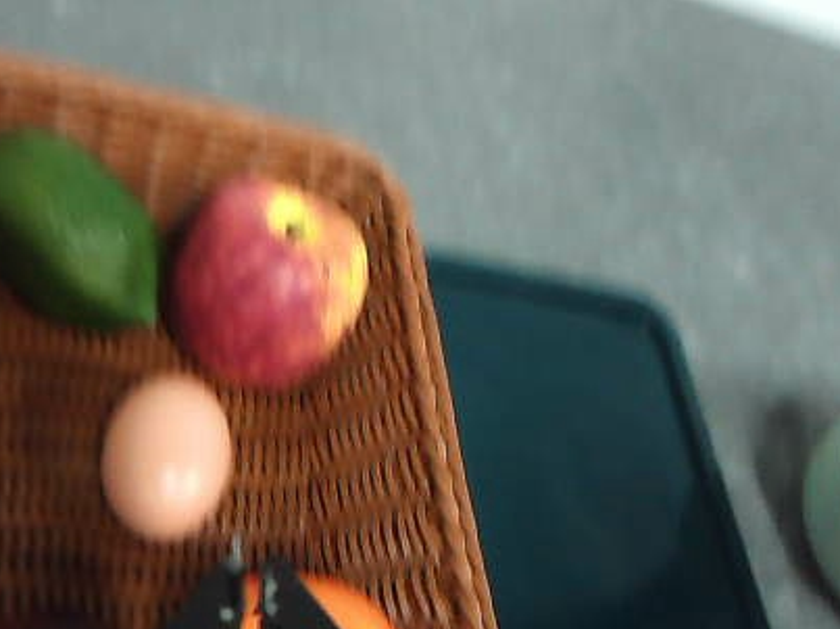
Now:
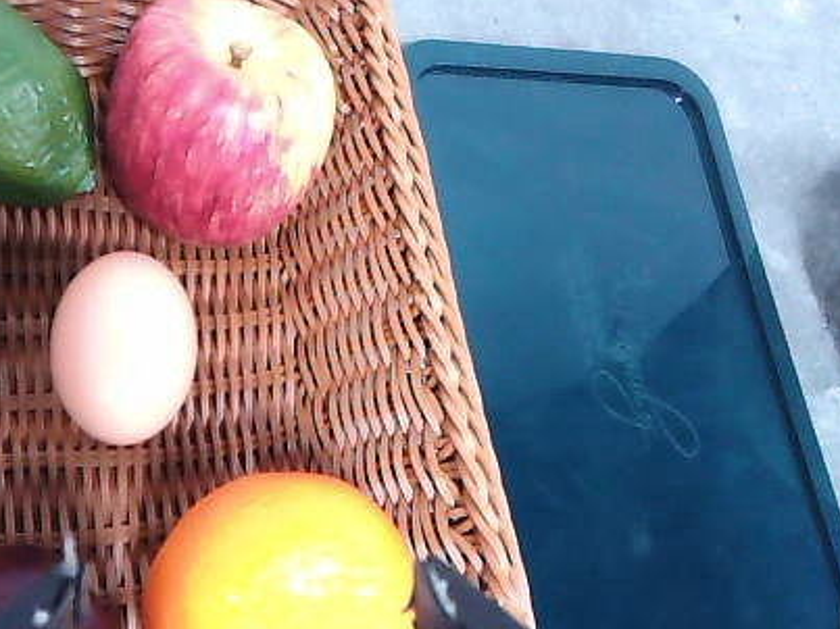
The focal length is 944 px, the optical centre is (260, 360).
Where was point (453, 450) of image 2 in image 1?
[451, 576]
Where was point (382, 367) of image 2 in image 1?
[389, 501]
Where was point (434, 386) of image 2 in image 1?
[437, 519]
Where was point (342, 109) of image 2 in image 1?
[370, 287]
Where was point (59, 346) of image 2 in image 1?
[110, 447]
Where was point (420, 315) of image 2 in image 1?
[427, 458]
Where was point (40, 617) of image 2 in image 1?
on the gripper
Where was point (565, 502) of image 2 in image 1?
out of view
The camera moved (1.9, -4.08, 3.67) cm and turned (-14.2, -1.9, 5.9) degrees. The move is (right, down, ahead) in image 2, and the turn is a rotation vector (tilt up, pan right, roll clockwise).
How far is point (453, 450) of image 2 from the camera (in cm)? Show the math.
Same point in image 1: (451, 576)
Lens distortion: small
Corrected for the turn = (451, 576) rotated by (14.2, 1.9, -5.9) degrees = (488, 318)
Disparity in y = 318 - 450 = -132 px
Pixels from centre = 318 - 360 = -42 px
Depth = (focal length * move down - pixels from centre * move ahead) / disparity = (944 * (-4.08) - (-42) * 3.67) / (-132) = (-3851.52 - (-154.14)) / (-132) = -3697.38 / (-132) = 28.0 cm
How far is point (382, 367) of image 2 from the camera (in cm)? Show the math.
Same point in image 1: (389, 501)
Lens distortion: small
Corrected for the turn = (389, 501) rotated by (14.2, 1.9, -5.9) degrees = (422, 251)
Disparity in y = 251 - 367 = -116 px
Pixels from centre = 251 - 360 = -109 px
Depth = (focal length * move down - pixels from centre * move ahead) / disparity = (944 * (-4.08) - (-109) * 3.67) / (-116) = (-3851.52 - (-400.03)) / (-116) = -3451.49 / (-116) = 29.8 cm
